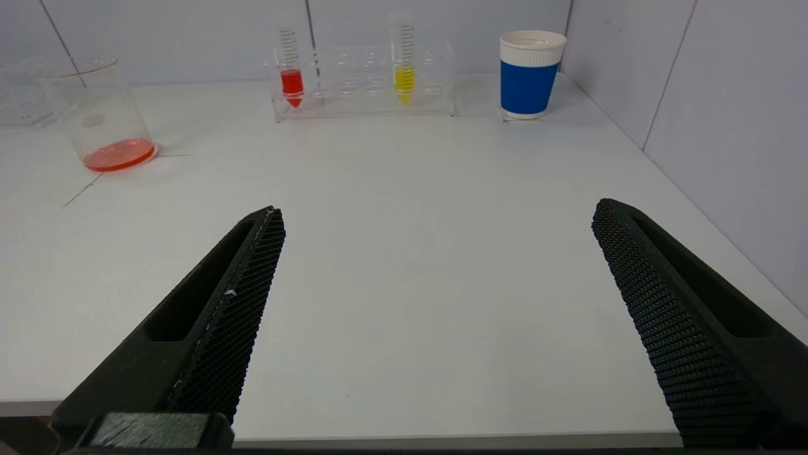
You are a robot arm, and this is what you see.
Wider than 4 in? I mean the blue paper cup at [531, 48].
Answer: no
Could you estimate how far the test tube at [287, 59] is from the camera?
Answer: roughly 50.8 cm
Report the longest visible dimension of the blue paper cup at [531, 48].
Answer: roughly 11.1 cm
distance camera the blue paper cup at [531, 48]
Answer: roughly 46.1 cm
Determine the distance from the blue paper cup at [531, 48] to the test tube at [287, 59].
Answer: roughly 29.3 cm
